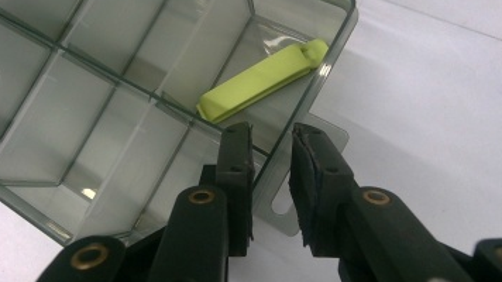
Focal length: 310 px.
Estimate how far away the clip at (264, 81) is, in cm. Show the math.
Real size ≈ 1.5 cm
Opposite edges: (255, 66), (271, 94)
Size in pixels = √((271 - 255)² + (94 - 66)²) = 32 px
Depth = focal length · real size / size in pixels = 310 · 1.5 / 32 = 14.5 cm
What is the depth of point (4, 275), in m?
0.158
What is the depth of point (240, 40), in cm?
15.5
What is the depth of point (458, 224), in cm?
12.7
